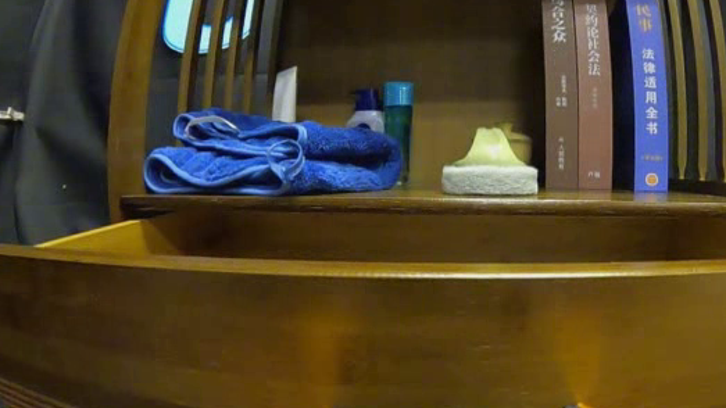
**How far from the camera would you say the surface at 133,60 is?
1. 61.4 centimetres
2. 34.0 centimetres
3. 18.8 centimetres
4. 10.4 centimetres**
2.

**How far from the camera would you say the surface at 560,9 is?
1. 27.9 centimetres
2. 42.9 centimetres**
2.

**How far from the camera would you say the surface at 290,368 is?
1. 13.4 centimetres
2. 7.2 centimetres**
1.

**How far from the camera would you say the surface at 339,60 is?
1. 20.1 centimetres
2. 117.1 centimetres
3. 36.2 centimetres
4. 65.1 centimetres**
4.

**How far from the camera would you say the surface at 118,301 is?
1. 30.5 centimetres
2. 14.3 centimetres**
2.

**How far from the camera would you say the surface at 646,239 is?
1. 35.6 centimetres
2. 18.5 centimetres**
1.

